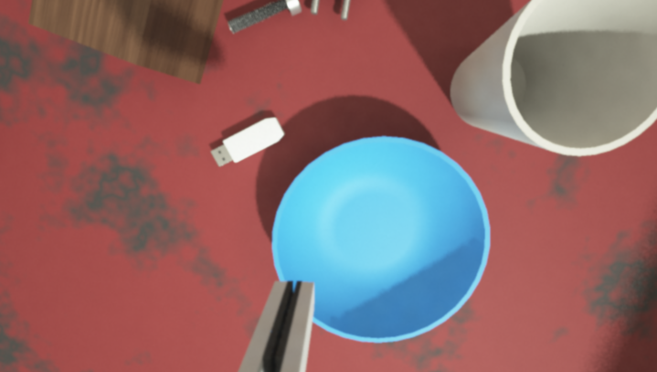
How much distance separates the camera from the point at (335, 220)?

About 23.0 cm

Under 10 cm from the camera, the plug at pixel (249, 142)?

Nope

Tell me the distance between the camera and the cup at pixel (577, 64).

About 17.0 cm

Is the camera more than 11 cm away from the bolt at pixel (268, 11)?

Yep

Tell me the distance between the camera and the bowl at pixel (383, 238).

About 23.2 cm

